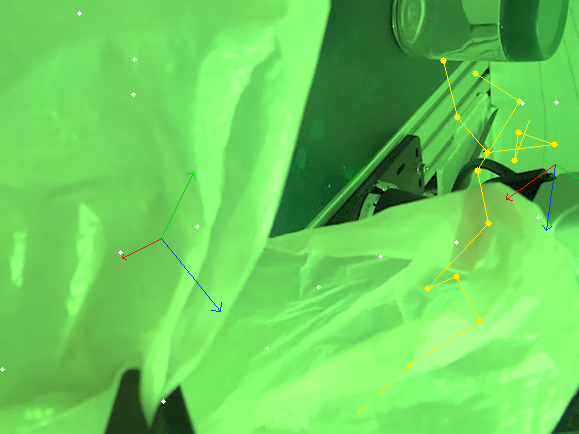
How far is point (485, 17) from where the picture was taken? Roughly 0.432 m.
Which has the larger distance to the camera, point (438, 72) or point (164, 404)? Point (438, 72).
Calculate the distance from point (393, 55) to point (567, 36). Roughly 0.244 m.
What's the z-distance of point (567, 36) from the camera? Roughly 0.629 m.
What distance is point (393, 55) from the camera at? Roughly 0.498 m.
